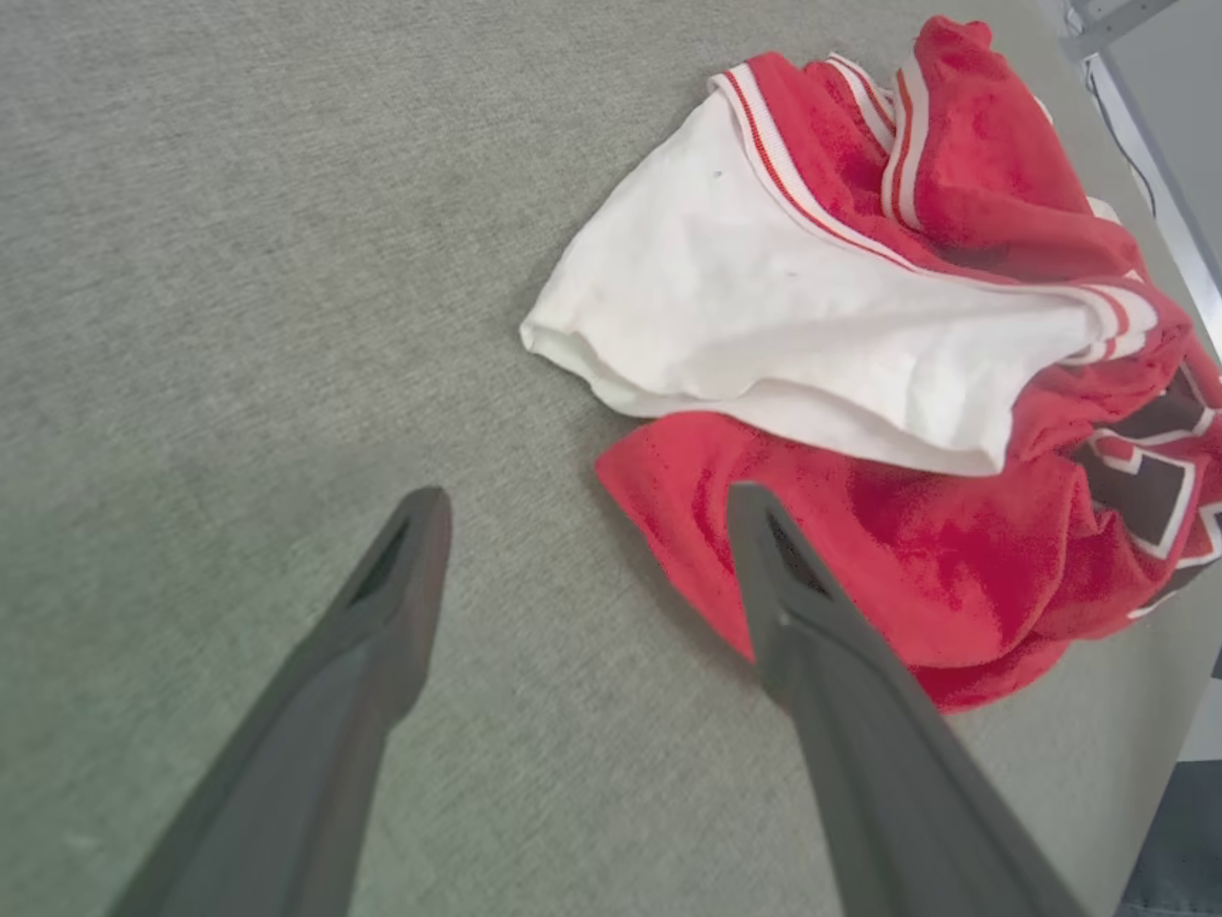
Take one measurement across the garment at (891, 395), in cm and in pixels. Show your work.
Real span ≈ 20.0 cm
Edges: (694, 113), (1065, 644)
Span in the image = √((1065 - 694)² + (644 - 113)²) = 648 px
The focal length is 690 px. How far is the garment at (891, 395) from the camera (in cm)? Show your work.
Distance = focal length · real span / span in the image = 690 · 20.0 / 648 = 21.3 cm
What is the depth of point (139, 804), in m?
0.114
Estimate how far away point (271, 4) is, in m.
0.177
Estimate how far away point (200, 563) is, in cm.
12.9
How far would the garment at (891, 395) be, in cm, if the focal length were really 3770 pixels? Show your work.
Distance = focal length · real span / span in the image = 3770 · 20.0 / 648 = 116.4 cm
